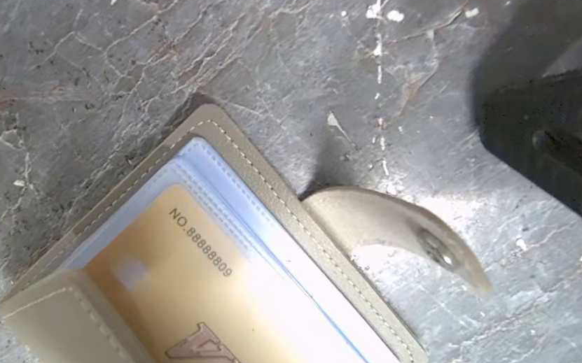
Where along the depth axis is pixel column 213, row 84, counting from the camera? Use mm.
134 millimetres
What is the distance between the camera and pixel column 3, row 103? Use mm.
125 millimetres
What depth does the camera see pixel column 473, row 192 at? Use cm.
15.6 centimetres
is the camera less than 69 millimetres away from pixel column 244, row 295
no
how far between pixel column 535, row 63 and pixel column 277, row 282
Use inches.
3.7 inches
